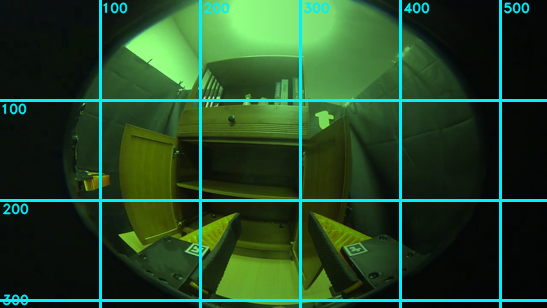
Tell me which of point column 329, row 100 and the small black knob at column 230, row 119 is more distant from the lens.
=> point column 329, row 100
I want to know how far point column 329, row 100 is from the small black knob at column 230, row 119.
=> 143.9 centimeters
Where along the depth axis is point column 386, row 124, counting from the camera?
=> 69.1 centimeters
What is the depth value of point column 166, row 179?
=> 42.4 centimeters
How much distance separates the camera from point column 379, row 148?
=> 78.0 centimeters
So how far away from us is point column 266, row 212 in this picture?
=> 88.7 centimeters
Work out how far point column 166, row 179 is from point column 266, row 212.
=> 68.4 centimeters
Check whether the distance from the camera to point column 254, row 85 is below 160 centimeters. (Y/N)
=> Y
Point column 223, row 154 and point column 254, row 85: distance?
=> 59.6 centimeters
